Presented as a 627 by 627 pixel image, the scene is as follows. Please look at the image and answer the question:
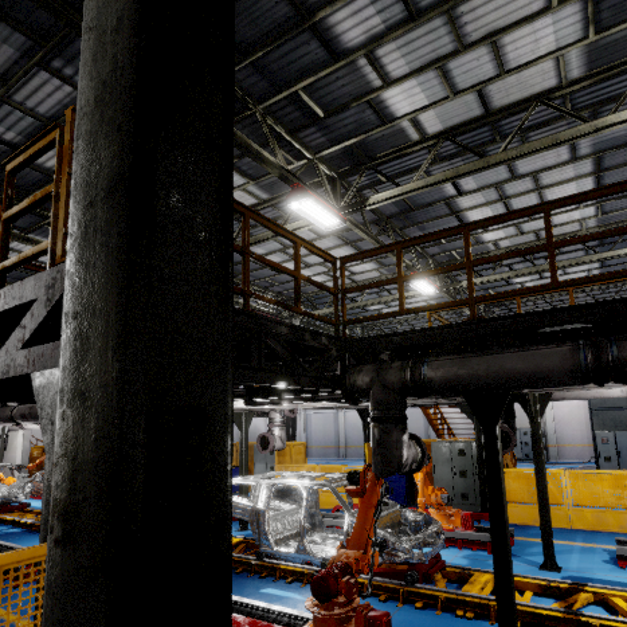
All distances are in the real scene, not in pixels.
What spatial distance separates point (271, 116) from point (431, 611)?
9509 millimetres

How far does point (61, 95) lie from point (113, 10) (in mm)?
8698

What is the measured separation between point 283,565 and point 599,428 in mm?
15814

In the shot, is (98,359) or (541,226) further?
(541,226)

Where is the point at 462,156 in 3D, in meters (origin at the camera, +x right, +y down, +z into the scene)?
(3.64, -3.74, 10.55)

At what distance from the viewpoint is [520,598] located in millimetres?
5966

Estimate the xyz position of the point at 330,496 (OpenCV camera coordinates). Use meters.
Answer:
(0.64, 6.46, 14.52)

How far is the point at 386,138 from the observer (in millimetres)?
9970

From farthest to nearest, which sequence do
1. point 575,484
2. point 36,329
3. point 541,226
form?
1. point 541,226
2. point 575,484
3. point 36,329

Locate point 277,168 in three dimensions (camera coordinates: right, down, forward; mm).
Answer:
(-686, -2875, 9121)

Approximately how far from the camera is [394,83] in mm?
8351

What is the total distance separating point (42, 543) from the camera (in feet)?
9.67

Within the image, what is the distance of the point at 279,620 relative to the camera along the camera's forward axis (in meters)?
5.59

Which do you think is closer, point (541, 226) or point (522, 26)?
point (522, 26)

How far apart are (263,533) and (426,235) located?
6296mm

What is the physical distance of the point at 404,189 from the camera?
993cm

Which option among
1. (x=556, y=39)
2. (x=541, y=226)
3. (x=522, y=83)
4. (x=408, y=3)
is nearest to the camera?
(x=408, y=3)

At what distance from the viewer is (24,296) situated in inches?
147

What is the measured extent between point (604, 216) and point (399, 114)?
876 cm

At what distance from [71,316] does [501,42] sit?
8538mm

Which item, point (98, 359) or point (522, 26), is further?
point (522, 26)

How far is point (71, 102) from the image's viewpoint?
9.07m

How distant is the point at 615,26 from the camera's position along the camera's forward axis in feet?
23.4
